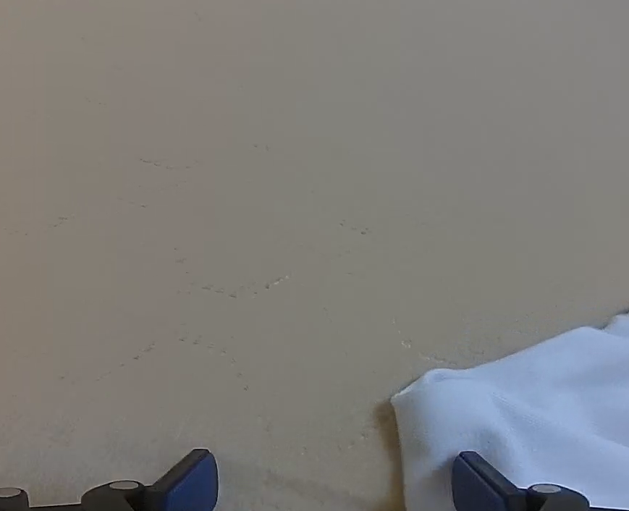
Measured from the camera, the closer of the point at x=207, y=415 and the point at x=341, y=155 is the point at x=207, y=415.
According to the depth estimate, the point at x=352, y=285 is 21.1 cm from the camera.
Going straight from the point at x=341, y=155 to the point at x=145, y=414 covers 13.9 cm.
